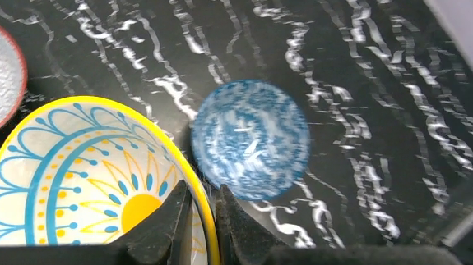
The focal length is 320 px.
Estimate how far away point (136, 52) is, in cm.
35.3
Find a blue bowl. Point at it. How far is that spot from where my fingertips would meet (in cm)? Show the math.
Where the fingertips would meet: at (204, 189), depth ≈ 14.9 cm
Blue bowl: at (250, 134), depth ≈ 35.8 cm
Ahead = object depth - fingertip depth = 35.8 - 14.9 = 20.9 cm
Right of the fingertips ≈ 4.8 cm
Down from the fingertips ≈ -3.5 cm
Total distance = sqrt(ahead^2 + right^2 + down^2) = sqrt(20.9^2 + 4.8^2 + (-3.5)^2) = 21.7 cm
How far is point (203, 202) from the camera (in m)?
0.114
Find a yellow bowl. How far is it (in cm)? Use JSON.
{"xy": [85, 166], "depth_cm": 16.8}
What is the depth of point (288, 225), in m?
0.364
